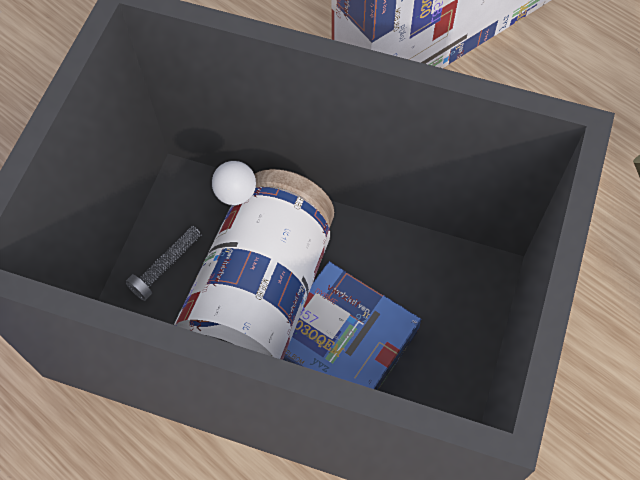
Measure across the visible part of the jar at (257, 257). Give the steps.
Actual size ~ 6.7 cm
Endpoints: (214, 241), (313, 279)
Size in pixels = sqrt((313 - 214)**2 + (279 - 241)**2) = 106 px
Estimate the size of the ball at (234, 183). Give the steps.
Actual size ~ 2.7 cm
Endpoints: (234, 161), (234, 204)
Size in pixels = 204 - 161 = 43 px
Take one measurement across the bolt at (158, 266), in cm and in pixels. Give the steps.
Actual size ~ 6.3 cm
Endpoints: (133, 292), (196, 229)
Size in pixels = sqrt((196 - 133)**2 + (292 - 229)**2) = 89 px
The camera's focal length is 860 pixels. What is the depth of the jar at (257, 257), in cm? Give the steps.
Depth = focal length * actual size / size in pixels = 860 * 6.7 / 106 = 54.4 cm
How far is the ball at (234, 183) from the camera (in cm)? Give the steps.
Depth = focal length * actual size / size in pixels = 860 * 2.7 / 43 = 54.0 cm
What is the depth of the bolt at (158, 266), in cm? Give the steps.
Depth = focal length * actual size / size in pixels = 860 * 6.3 / 89 = 60.9 cm
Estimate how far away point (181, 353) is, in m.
0.410
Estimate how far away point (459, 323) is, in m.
0.592
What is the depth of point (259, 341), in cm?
49.8
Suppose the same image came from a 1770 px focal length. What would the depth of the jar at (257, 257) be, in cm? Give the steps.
Depth = focal length * actual size / size in pixels = 1770 * 6.7 / 106 = 111.9 cm
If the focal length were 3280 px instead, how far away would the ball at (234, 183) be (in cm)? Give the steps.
Depth = focal length * actual size / size in pixels = 3280 * 2.7 / 43 = 206.0 cm
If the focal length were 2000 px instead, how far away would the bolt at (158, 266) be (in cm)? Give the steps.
Depth = focal length * actual size / size in pixels = 2000 * 6.3 / 89 = 141.6 cm
